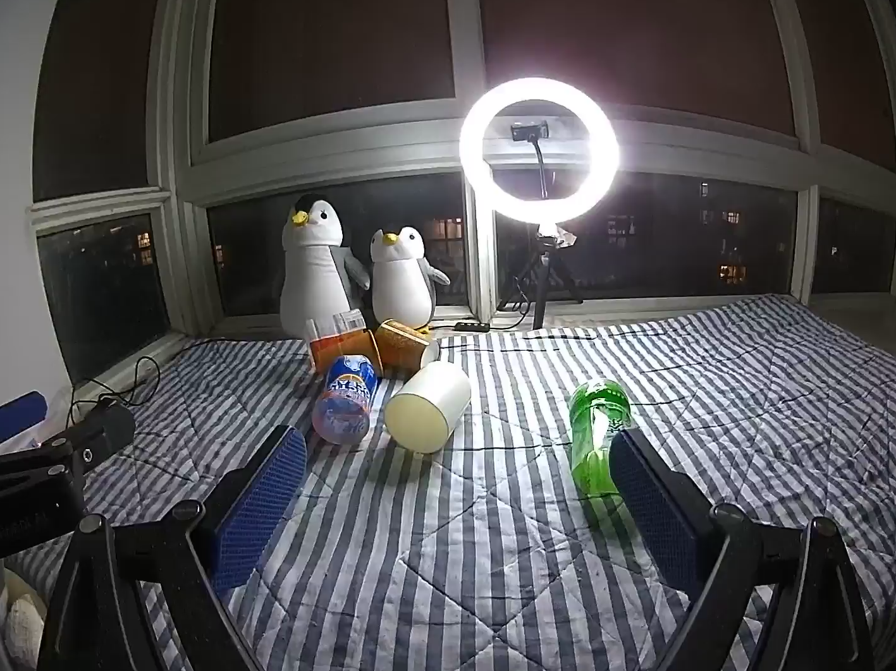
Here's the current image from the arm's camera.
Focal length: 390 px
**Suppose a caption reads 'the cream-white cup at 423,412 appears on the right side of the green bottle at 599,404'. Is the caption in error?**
Yes

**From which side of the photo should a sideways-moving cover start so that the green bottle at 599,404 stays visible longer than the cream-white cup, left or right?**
Left

